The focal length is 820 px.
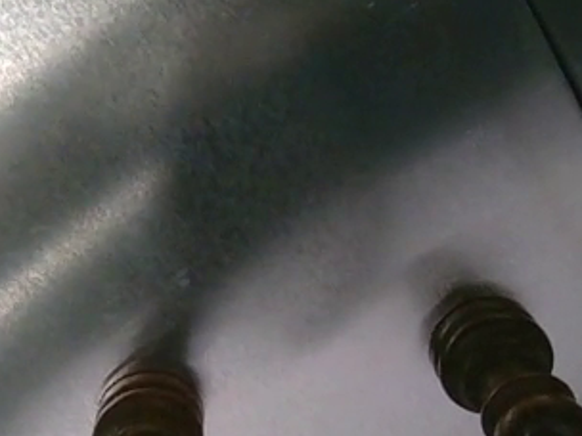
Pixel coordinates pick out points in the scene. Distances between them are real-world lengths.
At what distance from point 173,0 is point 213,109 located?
0.047 ft

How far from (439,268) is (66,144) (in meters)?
0.054

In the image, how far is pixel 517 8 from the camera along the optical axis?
10.7 centimetres

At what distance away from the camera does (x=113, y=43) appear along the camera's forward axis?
10.3 cm

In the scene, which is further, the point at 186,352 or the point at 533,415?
the point at 186,352

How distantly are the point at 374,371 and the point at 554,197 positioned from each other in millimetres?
36

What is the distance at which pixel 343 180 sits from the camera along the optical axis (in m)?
0.112

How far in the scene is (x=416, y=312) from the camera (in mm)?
120

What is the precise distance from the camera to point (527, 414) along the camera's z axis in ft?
0.320

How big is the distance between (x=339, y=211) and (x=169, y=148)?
0.025 m

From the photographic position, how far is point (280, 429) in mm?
124

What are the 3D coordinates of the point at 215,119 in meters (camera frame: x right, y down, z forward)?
(-0.010, -0.013, 0.108)

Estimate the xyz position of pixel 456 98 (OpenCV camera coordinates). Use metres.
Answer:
(0.021, -0.015, 0.110)

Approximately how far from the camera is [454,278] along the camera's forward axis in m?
0.118

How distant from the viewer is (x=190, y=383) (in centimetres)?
11.9

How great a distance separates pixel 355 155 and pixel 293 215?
0.45 inches

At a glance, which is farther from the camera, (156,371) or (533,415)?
(156,371)

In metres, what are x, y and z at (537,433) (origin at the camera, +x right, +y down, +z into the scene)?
(0.029, 0.025, 0.097)

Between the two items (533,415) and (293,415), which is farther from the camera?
(293,415)

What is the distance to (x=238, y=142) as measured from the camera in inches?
4.28
